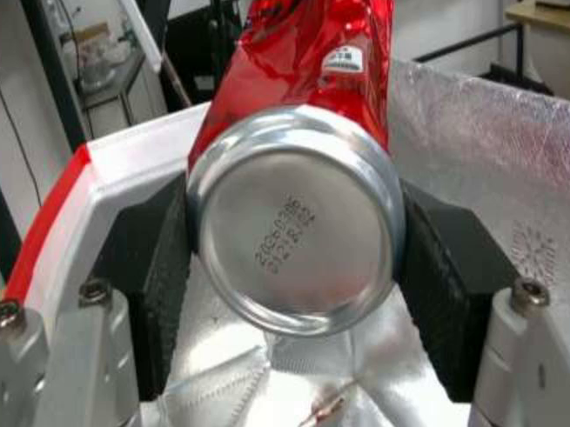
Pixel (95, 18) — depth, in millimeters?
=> ~2237 mm.
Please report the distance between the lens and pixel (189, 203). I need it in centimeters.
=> ~12.1 cm.
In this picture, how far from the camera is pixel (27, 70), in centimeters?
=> ~99.5 cm.
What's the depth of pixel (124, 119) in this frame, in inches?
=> ~66.5 in.
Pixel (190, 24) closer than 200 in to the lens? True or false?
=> True.
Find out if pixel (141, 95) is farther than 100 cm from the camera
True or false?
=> True.
